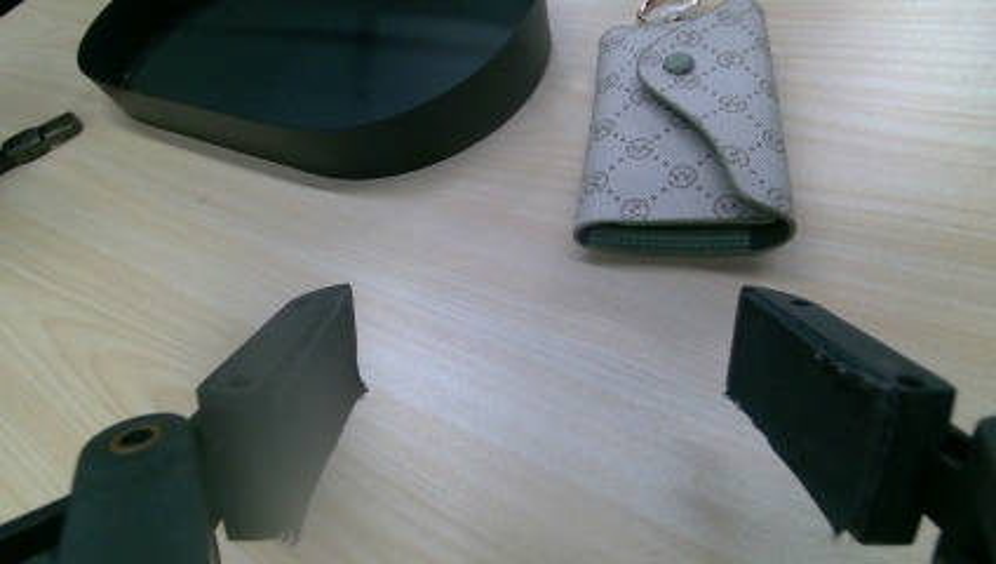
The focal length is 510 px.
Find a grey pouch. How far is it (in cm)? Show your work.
Pixel: (687, 193)
Opposite edges: (590, 128), (781, 128)
Apparent span = 781 - 590 = 191 px
Physical span ≈ 6.1 cm
Distance from the camera = focal length * physical span / apparent span = 510 * 6.1 / 191 = 16.3 cm
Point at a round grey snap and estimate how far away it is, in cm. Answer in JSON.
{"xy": [680, 64], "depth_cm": 17.5}
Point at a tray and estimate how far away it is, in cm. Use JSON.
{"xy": [351, 88], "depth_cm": 26.0}
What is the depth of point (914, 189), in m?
0.163
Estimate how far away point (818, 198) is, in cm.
16.9
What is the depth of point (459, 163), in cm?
21.5
